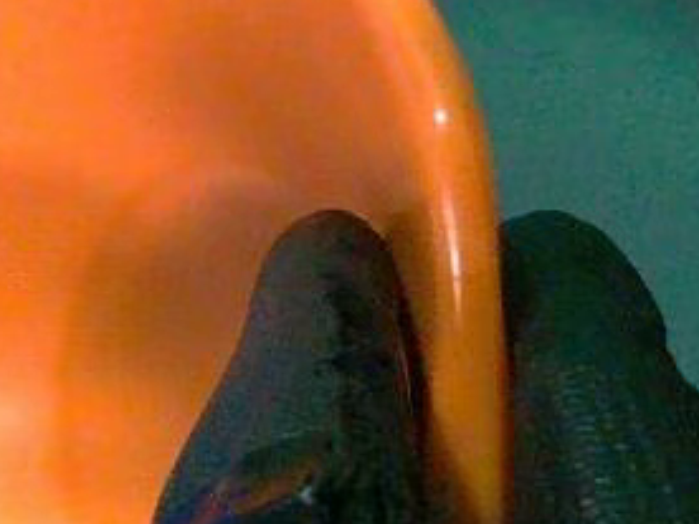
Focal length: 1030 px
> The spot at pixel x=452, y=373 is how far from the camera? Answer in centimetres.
7.5
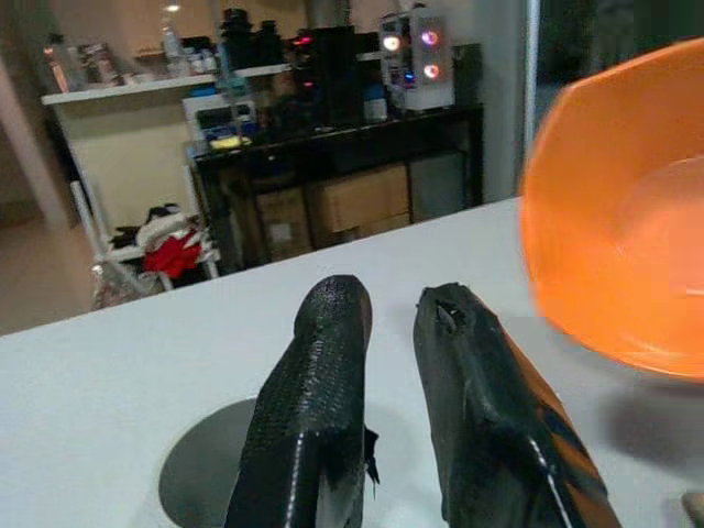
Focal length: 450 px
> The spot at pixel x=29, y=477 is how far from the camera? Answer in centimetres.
30.4
